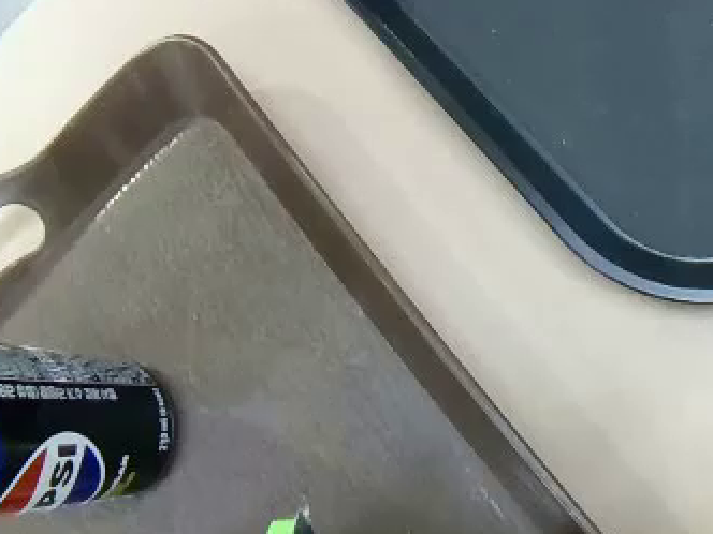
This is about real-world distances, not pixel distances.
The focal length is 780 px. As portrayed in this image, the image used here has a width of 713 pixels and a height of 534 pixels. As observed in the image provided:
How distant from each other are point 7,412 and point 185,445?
8.9cm

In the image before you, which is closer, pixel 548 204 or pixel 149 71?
pixel 548 204

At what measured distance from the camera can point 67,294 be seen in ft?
0.977

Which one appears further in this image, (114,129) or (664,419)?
(114,129)

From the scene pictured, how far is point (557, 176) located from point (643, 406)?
7.8 centimetres

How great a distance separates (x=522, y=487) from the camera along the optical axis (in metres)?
0.233

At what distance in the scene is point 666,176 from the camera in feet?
0.759

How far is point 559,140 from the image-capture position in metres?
0.244

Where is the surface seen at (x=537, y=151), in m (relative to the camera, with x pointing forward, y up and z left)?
(0.246, 0.038, -0.058)

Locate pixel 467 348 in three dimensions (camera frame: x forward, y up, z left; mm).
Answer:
(248, -26, -35)

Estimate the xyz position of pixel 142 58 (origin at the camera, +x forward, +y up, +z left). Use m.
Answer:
(0.281, 0.077, 0.082)

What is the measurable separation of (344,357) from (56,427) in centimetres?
9.6

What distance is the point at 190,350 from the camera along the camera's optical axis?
0.276m

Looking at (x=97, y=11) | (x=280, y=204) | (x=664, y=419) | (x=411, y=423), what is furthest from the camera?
(x=97, y=11)

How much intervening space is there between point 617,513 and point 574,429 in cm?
3.0

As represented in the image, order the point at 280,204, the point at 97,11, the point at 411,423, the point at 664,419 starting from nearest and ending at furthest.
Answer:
1. the point at 664,419
2. the point at 411,423
3. the point at 280,204
4. the point at 97,11

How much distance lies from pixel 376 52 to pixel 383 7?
1.7 cm

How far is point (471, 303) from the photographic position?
0.817ft

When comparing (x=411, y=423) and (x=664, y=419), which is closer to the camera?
(x=664, y=419)

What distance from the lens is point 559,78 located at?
0.246 m

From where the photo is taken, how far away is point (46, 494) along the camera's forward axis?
0.215 metres

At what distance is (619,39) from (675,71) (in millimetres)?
22

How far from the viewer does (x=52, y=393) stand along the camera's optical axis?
21.5 centimetres
